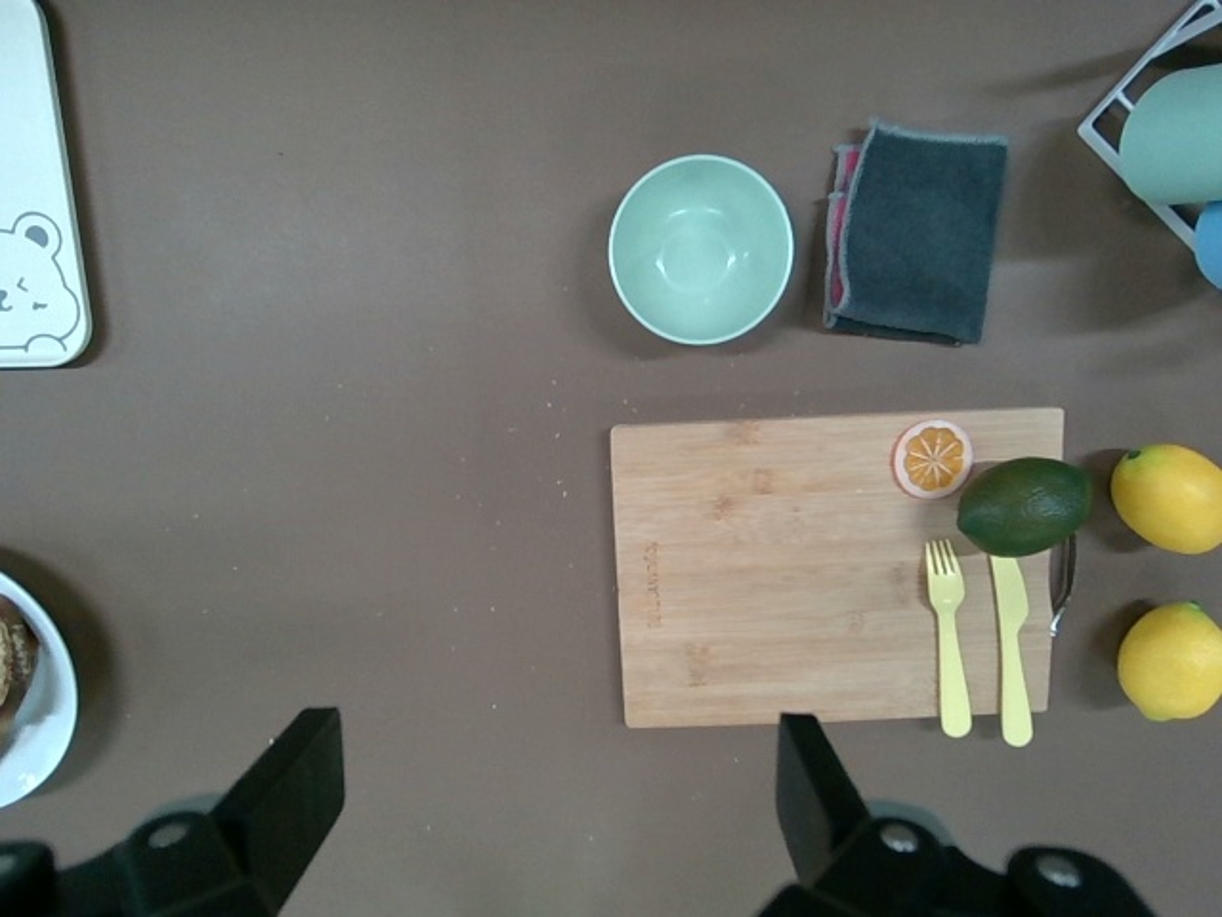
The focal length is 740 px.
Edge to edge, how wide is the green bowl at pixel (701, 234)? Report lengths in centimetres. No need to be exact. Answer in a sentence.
A gripper closing on the green bowl at pixel (701, 234) needs an opening of about 12 centimetres.
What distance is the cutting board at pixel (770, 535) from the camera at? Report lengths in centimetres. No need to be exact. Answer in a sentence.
Relative to the camera, the cutting board at pixel (770, 535) sits at a depth of 55 centimetres.
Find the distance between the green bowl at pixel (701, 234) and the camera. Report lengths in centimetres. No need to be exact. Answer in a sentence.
The green bowl at pixel (701, 234) lies at roughly 51 centimetres from the camera.
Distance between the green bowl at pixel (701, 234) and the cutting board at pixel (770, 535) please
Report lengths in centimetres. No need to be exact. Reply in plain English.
Straight-line distance, the green bowl at pixel (701, 234) to the cutting board at pixel (770, 535): 22 centimetres.
